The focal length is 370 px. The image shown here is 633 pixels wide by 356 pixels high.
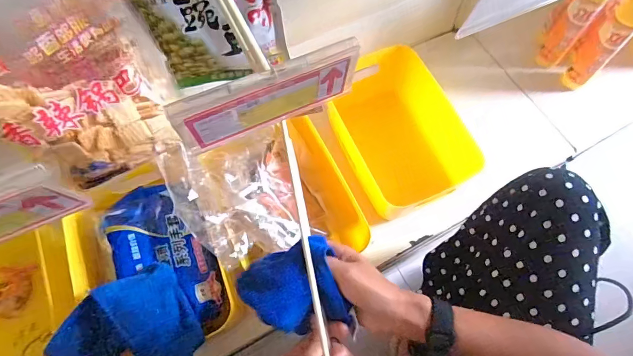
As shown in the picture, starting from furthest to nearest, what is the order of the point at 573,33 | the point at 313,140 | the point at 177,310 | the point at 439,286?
the point at 573,33 > the point at 313,140 > the point at 177,310 > the point at 439,286

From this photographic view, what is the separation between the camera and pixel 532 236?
1.221 feet

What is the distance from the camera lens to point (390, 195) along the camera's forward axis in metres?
0.843

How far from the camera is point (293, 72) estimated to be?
0.185m

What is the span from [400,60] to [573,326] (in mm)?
547

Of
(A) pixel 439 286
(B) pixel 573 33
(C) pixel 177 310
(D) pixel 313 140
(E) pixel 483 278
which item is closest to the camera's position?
(E) pixel 483 278

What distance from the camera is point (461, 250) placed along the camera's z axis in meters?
0.461

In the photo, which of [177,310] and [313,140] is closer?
[177,310]

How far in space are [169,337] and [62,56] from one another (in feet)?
1.213

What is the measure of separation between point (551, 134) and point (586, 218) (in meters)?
0.499

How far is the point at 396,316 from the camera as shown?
1.143ft

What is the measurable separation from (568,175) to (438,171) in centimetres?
37.6

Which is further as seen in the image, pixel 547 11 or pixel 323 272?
pixel 547 11

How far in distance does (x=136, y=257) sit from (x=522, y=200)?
0.537 m

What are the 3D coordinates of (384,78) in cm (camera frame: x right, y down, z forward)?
(14.8, -20.8, 77.2)

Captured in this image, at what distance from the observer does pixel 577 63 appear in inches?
29.75

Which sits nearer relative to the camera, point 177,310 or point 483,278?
point 483,278

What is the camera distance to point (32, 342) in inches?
25.27

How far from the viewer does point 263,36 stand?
444 millimetres

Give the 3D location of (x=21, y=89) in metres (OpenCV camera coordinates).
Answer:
(-0.251, -0.076, 0.349)

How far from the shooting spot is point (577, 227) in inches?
14.07

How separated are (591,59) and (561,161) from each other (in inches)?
8.61

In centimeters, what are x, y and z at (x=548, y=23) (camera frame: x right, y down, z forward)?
(52.6, -34.8, 79.1)
